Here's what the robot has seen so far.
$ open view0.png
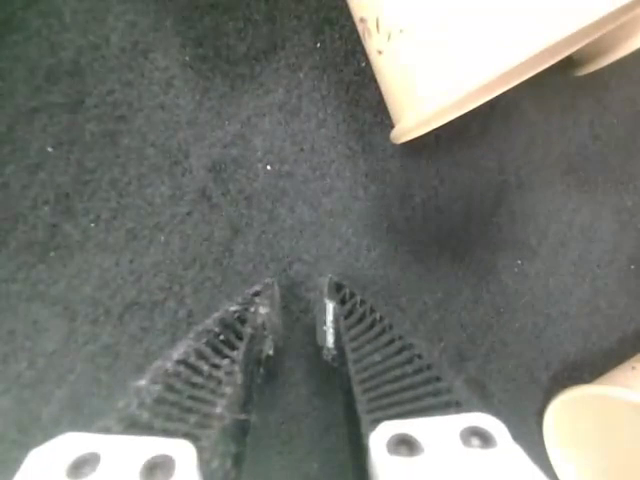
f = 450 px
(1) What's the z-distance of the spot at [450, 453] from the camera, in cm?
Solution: Around 8 centimeters
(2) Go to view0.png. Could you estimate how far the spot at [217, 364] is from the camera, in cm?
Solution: Around 10 centimeters
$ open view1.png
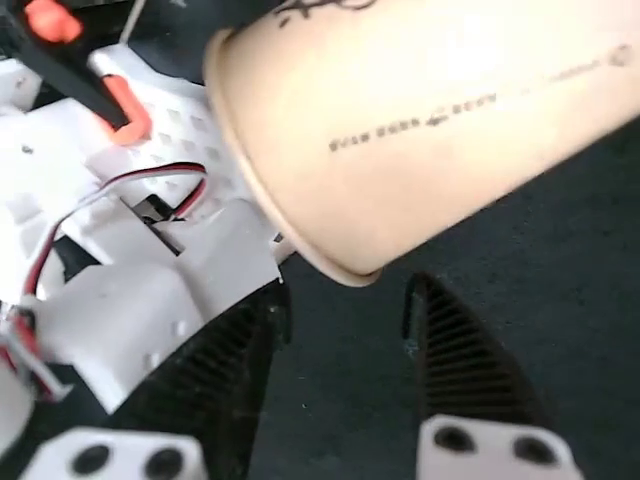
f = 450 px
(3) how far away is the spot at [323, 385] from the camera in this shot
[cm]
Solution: Around 22 centimeters
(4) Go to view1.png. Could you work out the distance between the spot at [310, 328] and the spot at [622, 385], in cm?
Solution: Around 13 centimeters
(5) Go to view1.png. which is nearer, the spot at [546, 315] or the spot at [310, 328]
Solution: The spot at [546, 315]
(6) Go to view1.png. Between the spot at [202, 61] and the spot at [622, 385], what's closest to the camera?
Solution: The spot at [202, 61]
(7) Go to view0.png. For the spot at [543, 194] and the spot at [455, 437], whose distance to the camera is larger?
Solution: The spot at [543, 194]
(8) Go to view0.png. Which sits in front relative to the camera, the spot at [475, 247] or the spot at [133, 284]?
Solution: The spot at [133, 284]
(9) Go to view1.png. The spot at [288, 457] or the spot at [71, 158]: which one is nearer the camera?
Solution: The spot at [71, 158]
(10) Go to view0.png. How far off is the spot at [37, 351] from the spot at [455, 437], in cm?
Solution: Around 11 centimeters
